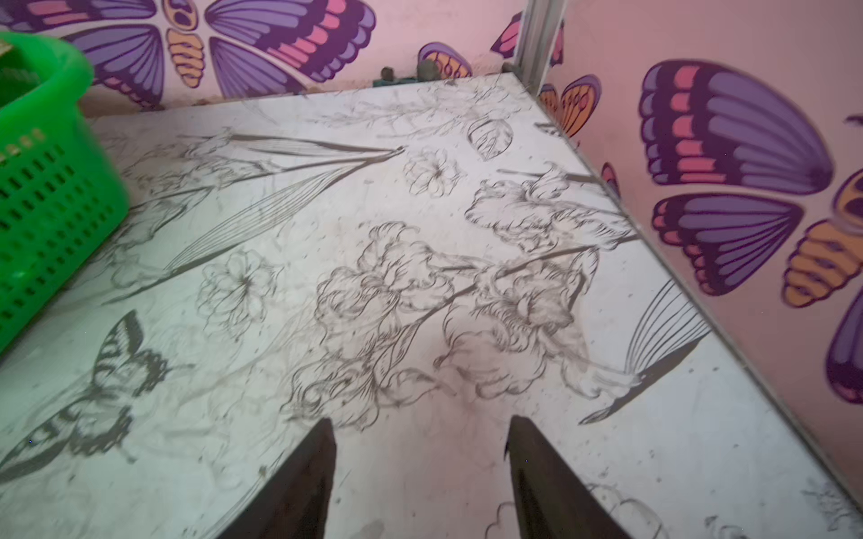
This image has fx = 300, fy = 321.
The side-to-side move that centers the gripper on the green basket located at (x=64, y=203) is 9.0 inches left.
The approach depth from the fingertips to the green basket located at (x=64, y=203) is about 4.8 inches.
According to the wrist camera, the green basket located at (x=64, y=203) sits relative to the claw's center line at 1.4 inches up.
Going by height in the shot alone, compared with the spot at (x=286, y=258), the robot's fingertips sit lower.
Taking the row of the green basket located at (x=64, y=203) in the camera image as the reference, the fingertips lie below it.
